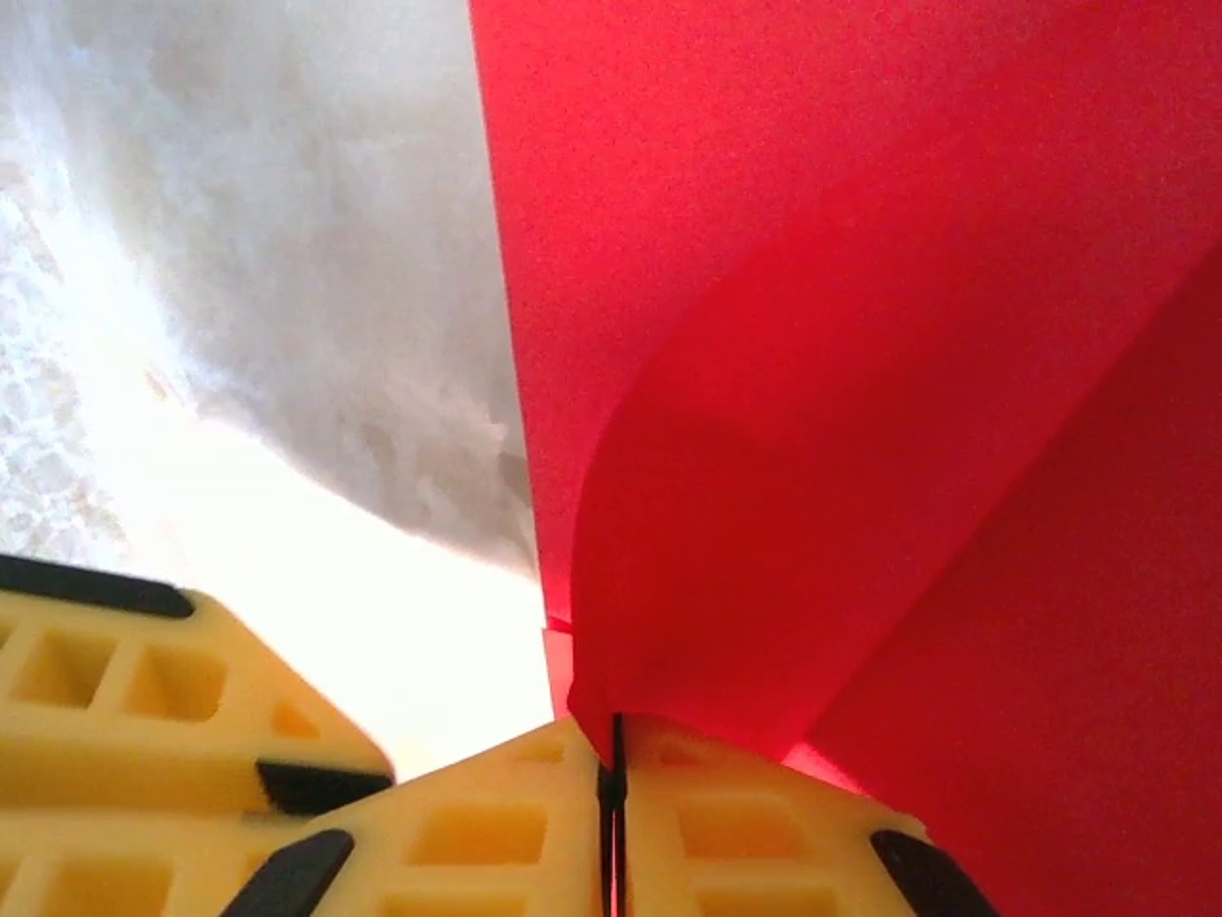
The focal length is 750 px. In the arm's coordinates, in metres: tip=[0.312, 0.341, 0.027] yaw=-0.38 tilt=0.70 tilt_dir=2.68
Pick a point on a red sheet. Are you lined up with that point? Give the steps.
Red sheet: pixel (842, 256)
Going straight down, the gripper lands at: (663, 708)
Offset right in the picture ≈ 0.016 m
Offset up in the picture ≈ 0.059 m
Picture right, in the arm's axes = (cos(yaw), sin(yaw)) = (cos(-0.38), sin(-0.38)) = (0.929, -0.371)
Picture up, in the arm's axes = (-sin(yaw), cos(yaw)) = (0.371, 0.929)
Move = offset right * picture right + offset up * picture up = 0.016 * (0.929, -0.371) + 0.059 * (0.371, 0.929) = (0.037, 0.049) m
New position = tip + move = (0.312, 0.341) + (0.037, 0.049) = (0.349, 0.390) m
Distance to move = sqrt(0.037^2 + 0.049^2) = 0.061 m
Lined up (within 0.02 m)? 0.061 >= 0.02, so no
